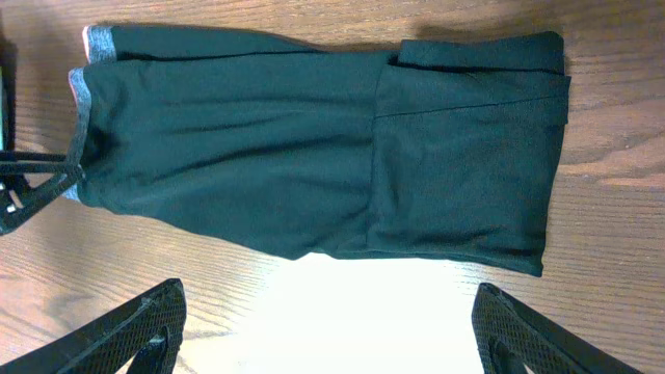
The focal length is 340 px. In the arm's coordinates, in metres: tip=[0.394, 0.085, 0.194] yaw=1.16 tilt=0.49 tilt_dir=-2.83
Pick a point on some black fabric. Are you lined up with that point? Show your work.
Black fabric: pixel (292, 149)
Where the gripper would land: (408, 213)
Error right in the picture ≈ -0.105 m
Error up in the picture ≈ 0.053 m
Picture right, in the arm's axes = (cos(yaw), sin(yaw)) = (cos(1.16), sin(1.16)) = (0.399, 0.917)
Picture up, in the arm's axes = (-sin(yaw), cos(yaw)) = (-0.917, 0.399)
Move = error right × picture right + error up × picture up = -0.105 × (0.399, 0.917) + 0.053 × (-0.917, 0.399) = (-0.090, -0.075) m
New position = tip + move = (0.394, 0.085) + (-0.090, -0.075) = (0.304, 0.010) m
Length of the move = √((-0.090)² + (-0.075)²) = 0.117 m
Lined up (within 0.02 m)? 0.117 ≥ 0.02, so no
